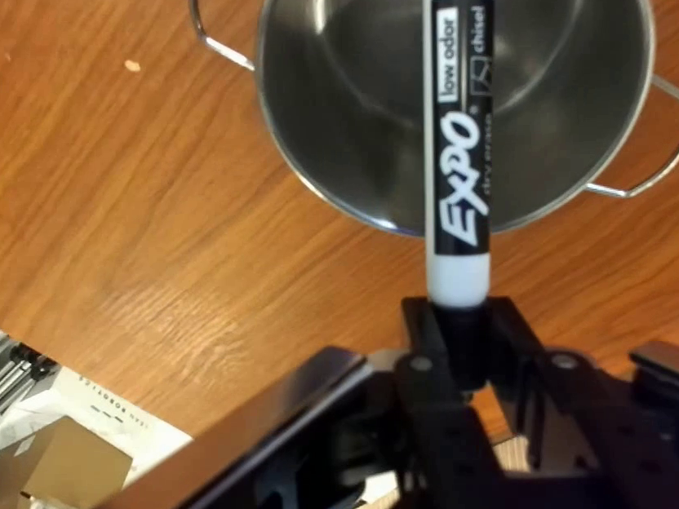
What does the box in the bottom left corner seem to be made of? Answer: cardboard
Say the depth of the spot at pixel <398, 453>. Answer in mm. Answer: Estimated at 115 mm.
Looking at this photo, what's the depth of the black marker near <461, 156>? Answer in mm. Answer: It's roughly 145 mm from the lens.
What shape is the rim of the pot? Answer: round
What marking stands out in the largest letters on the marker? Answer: The word EXPO is printed on it in large white letters.
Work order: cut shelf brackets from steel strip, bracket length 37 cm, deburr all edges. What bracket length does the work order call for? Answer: The work order calls for a bracket length of 37 cm.
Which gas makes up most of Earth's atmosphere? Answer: nitrogen
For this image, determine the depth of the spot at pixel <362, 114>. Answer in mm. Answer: Close to 221 mm.
